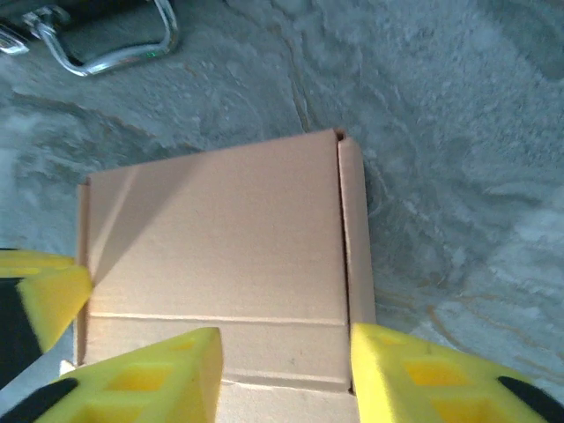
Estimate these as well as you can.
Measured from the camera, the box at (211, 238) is 16 centimeters away.
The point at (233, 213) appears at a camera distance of 15 centimeters.
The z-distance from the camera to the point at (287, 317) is 14 centimeters.
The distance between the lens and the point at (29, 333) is 15 centimeters.
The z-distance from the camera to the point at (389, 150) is 17 centimeters.
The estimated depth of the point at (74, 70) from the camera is 25 centimeters.
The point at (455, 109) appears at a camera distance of 17 centimeters.
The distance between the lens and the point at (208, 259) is 15 centimeters.
